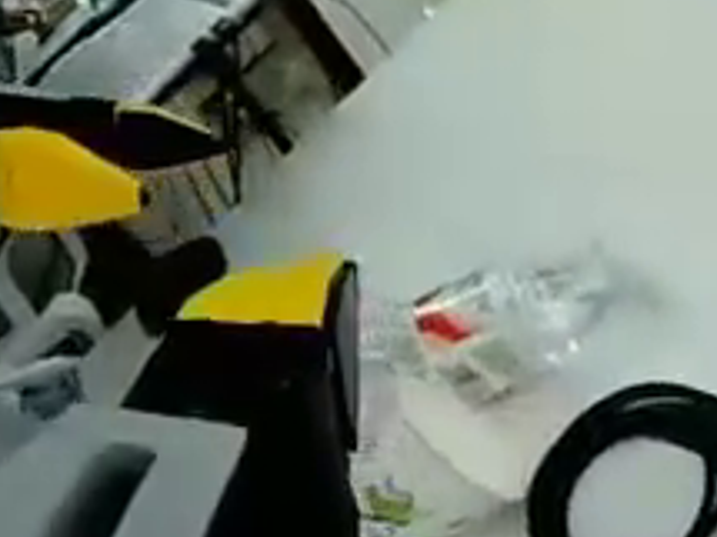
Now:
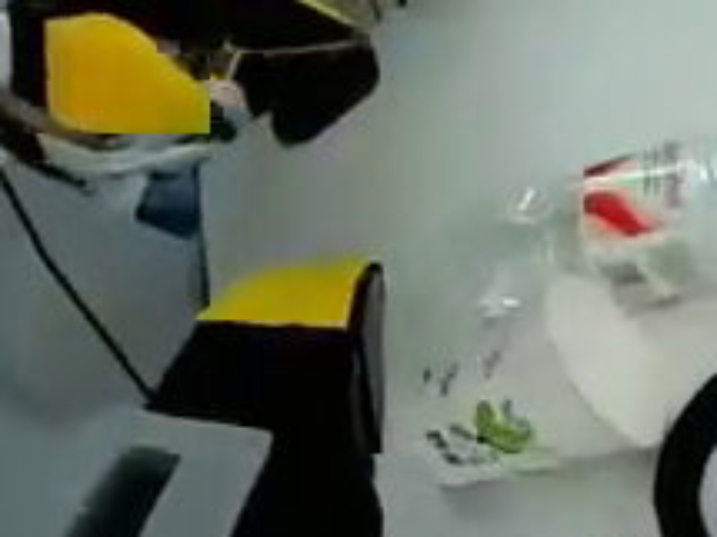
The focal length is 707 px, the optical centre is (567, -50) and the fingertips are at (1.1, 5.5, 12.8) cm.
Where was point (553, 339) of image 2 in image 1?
[416, 426]
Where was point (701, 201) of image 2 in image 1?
[506, 306]
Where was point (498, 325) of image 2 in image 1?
[368, 422]
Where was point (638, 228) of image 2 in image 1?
[462, 334]
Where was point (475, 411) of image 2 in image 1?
[365, 492]
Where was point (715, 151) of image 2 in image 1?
[511, 268]
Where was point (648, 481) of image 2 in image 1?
[519, 529]
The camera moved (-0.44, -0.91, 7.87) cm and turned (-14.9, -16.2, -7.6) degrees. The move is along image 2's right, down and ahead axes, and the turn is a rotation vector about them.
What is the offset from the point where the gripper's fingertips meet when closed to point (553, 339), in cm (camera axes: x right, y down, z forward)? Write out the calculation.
In image 1: (416, 426)
Lens distortion: too large to triangulate
Estimated depth ≈ 19.6 cm
Right of the camera ≈ -0.4 cm
Down from the camera ≈ 12.2 cm
Offset = (right, down, depth) - fingertips = (-0.4, 12.2, 19.6) - (1.1, 5.5, 12.8) = (-1.5, 6.7, 6.8) cm
Between the fingers? no
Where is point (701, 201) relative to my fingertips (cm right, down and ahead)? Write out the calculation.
In image 1: (506, 306)
Lens distortion: too large to triangulate
Estimated depth ≈ 23.6 cm
Right of the camera ≈ 4.8 cm
Down from the camera ≈ 8.9 cm
Offset = (right, down, depth) - fingertips = (4.8, 8.9, 23.6) - (1.1, 5.5, 12.8) = (3.7, 3.4, 10.8) cm
Between the fingers? no
